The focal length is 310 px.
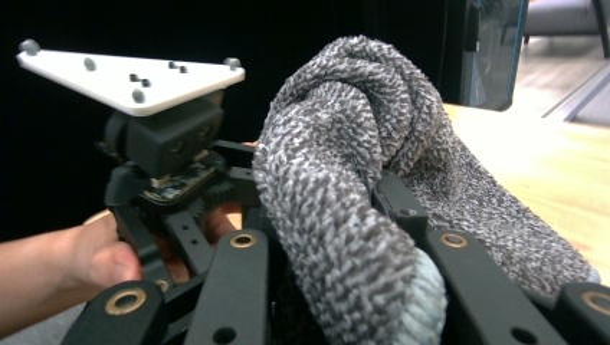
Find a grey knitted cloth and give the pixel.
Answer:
(360, 187)

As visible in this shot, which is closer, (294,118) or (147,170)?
(294,118)

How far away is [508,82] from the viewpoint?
1750 mm

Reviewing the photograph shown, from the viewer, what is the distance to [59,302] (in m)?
0.23

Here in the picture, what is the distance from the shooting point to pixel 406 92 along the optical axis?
95 millimetres

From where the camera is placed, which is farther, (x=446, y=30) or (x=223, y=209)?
(x=446, y=30)

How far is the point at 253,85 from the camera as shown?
113.8cm

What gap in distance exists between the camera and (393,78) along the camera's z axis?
94 mm

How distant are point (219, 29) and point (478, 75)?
1.40m

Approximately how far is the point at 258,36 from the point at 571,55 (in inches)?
116.09

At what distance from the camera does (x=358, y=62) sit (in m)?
0.10

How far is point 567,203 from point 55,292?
1.473 feet

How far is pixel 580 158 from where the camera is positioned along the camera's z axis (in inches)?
14.27

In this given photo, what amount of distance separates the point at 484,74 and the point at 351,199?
6.680 feet

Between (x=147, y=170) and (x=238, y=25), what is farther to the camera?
(x=238, y=25)

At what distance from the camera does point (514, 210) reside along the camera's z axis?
0.12 m

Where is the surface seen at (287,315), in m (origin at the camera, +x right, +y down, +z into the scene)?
(-0.004, 0.035, 0.077)

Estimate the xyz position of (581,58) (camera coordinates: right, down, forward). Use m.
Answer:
(2.274, -0.942, 2.534)
